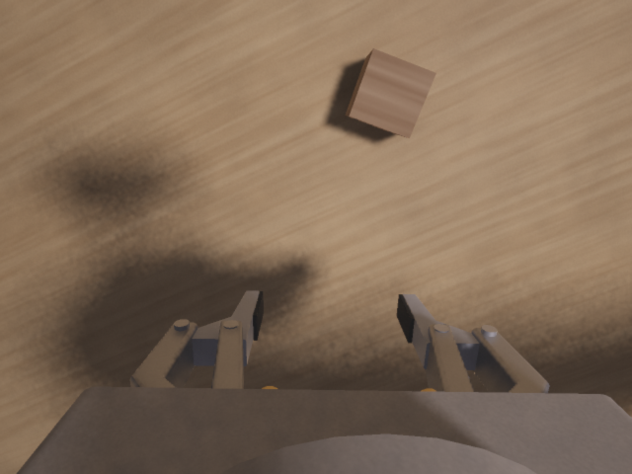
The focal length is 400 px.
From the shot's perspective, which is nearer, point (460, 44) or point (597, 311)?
point (460, 44)

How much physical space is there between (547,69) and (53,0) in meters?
0.289

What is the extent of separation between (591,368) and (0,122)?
0.439 meters

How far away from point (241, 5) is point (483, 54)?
0.143 m

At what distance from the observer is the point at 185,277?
27.8 centimetres

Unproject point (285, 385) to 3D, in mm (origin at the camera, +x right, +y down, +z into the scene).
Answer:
(-23, 114, 305)

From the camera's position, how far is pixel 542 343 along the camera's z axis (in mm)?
292

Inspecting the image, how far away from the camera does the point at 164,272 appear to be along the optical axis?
0.909 ft

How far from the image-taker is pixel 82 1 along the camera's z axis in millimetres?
227

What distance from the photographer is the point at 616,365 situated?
0.975 ft

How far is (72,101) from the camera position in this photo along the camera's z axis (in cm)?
24.3

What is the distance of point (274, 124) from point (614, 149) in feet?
0.701

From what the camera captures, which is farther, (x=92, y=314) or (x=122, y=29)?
(x=92, y=314)

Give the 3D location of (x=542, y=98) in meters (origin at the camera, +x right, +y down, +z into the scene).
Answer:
(0.137, -0.084, 0.241)

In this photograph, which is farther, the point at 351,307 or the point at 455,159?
the point at 351,307

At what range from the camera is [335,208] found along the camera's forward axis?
26.2 centimetres

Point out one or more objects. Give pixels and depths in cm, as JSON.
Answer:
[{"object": "block", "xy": [390, 93], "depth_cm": 20.8}]

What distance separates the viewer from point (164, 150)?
0.827 feet
